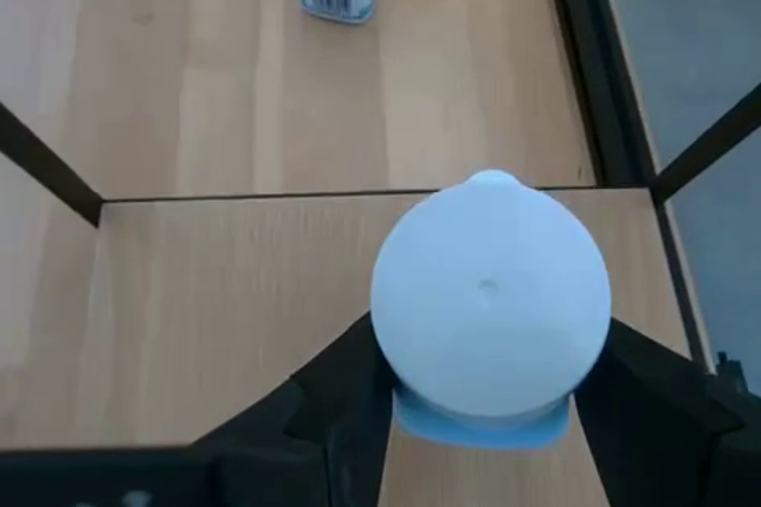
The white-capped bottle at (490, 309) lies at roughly 8 cm from the camera.
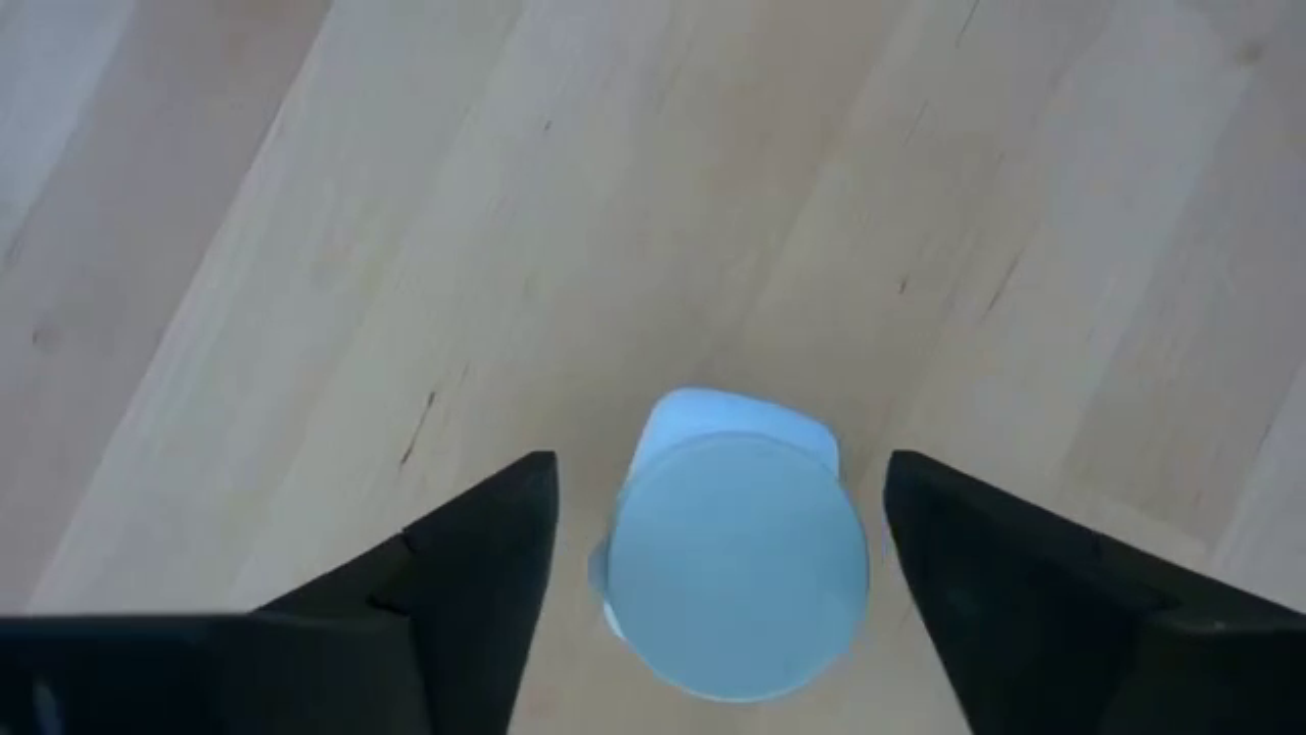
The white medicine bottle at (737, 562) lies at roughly 9 cm from the camera.
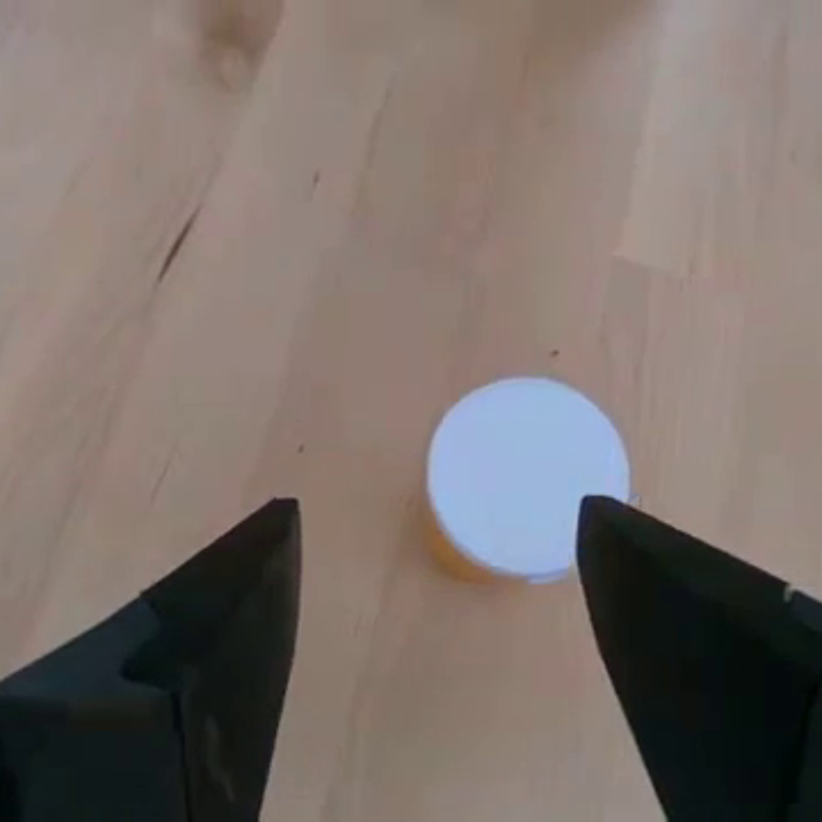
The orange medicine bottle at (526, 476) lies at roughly 16 cm from the camera.
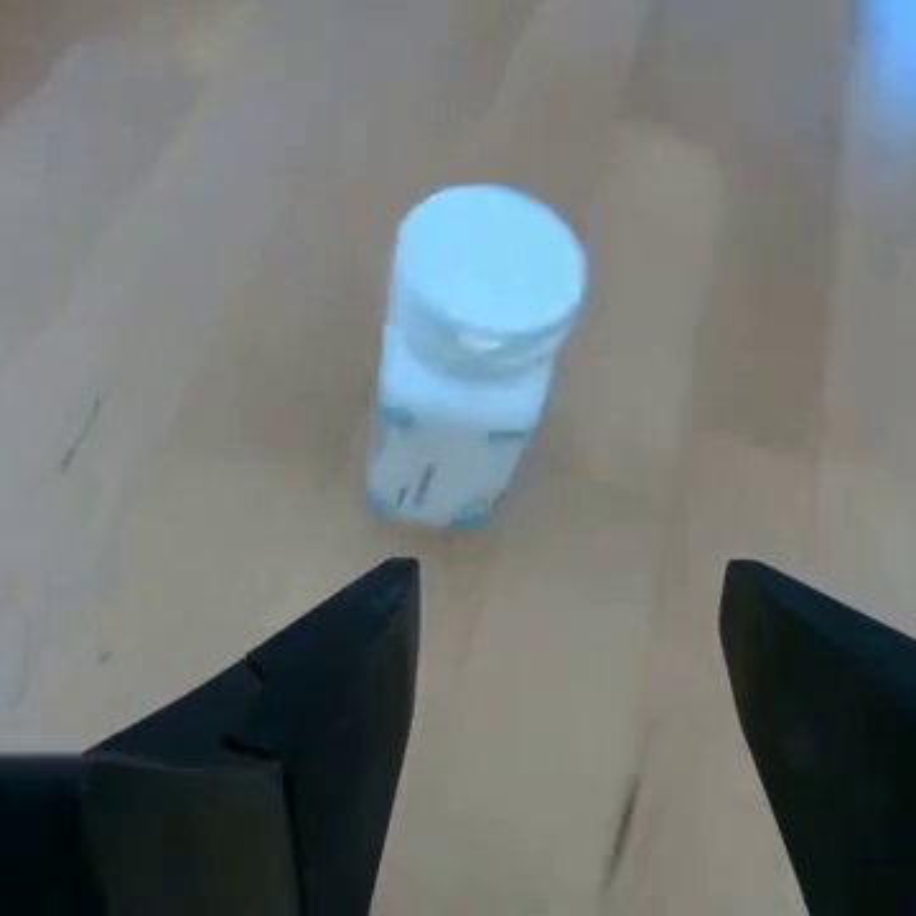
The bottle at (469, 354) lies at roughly 16 cm from the camera.
